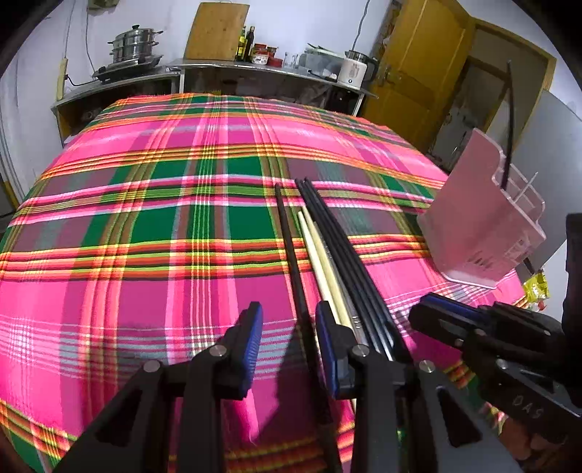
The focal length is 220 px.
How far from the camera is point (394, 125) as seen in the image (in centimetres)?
136.8

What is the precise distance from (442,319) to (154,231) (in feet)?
0.655

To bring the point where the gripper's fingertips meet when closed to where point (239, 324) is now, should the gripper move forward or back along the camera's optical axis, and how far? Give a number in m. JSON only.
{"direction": "back", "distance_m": 0.032}

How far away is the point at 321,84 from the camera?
3.906 ft

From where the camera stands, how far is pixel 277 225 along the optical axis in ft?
0.579

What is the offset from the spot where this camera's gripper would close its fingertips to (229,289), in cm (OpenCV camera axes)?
(-3.6, -1.1, 0.3)

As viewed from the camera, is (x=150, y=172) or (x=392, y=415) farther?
(x=150, y=172)

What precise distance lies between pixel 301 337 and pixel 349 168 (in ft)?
0.720

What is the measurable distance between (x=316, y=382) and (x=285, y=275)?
0.238 feet

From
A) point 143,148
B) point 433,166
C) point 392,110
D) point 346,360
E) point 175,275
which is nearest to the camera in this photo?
point 346,360

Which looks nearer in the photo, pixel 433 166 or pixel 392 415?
pixel 392 415

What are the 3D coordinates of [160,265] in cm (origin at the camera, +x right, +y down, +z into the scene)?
(-8.3, 1.0, 13.0)

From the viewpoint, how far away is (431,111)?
4.348 ft

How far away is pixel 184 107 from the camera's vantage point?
0.314m

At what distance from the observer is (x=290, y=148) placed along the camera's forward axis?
0.256 m

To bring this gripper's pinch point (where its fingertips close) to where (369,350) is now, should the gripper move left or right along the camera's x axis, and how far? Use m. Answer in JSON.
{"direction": "right", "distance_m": 0.032}

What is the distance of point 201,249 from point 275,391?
0.335 ft

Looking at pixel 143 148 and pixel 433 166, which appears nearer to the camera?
pixel 143 148

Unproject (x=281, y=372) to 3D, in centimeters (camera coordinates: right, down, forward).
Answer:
(-0.3, 6.7, 11.0)

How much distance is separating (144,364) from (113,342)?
0.056 m

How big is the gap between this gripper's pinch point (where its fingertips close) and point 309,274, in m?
0.034

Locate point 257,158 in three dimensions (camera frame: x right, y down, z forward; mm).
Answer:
(-32, -99, 227)

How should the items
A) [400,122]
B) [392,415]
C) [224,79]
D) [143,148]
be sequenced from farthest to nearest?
[400,122]
[224,79]
[143,148]
[392,415]

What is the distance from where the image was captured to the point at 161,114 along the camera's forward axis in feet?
0.938

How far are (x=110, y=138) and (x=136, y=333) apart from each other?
0.933 feet

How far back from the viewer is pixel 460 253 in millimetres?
174

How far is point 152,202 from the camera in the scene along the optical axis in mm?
161
